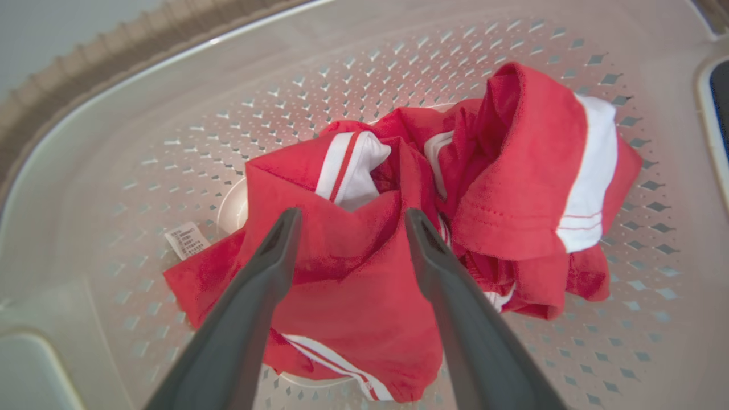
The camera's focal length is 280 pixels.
For this image, determine the depth of the surface at x=478, y=91. Measure in meters. No need to be exact. Return JSON.
=> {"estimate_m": 0.19}
How far do you reckon the surface at x=650, y=185 is from the clothing at x=353, y=285, in meters? No need to be exact. Return JSON.
=> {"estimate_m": 0.17}
i need the depth for the clothing at x=353, y=285
Measure in meters. No need to be exact. Return JSON.
=> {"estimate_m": 0.12}
Is the surface at x=650, y=185 less than 0.098 m from the camera? Return JSON.
=> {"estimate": false}
What's the distance to the surface at x=566, y=377 from the camera position, in meters? No need to be exact. Return JSON.
=> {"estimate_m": 0.16}
The surface at x=573, y=23 is how far from the camera, in meters? No need to be exact. Return JSON.
=> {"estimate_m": 0.13}
